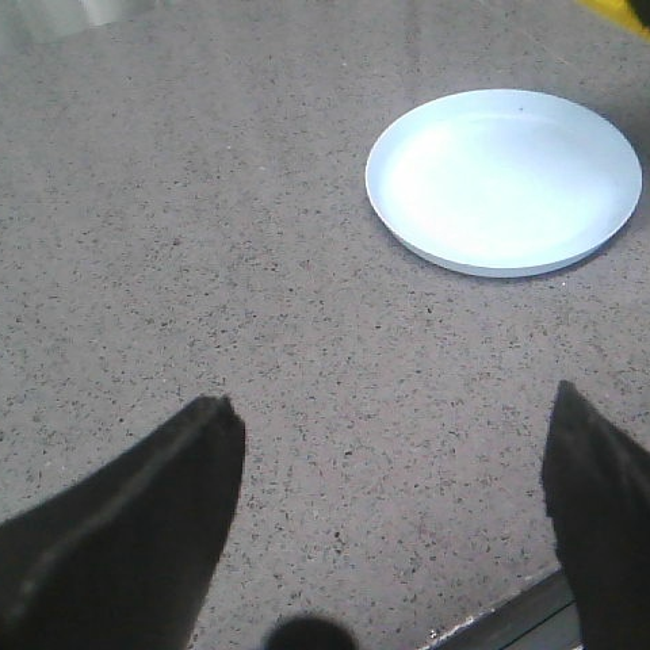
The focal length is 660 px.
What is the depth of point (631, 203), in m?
0.426
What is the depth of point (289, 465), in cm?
34.2
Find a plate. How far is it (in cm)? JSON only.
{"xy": [499, 183], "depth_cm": 46.1}
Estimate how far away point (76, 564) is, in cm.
7.0
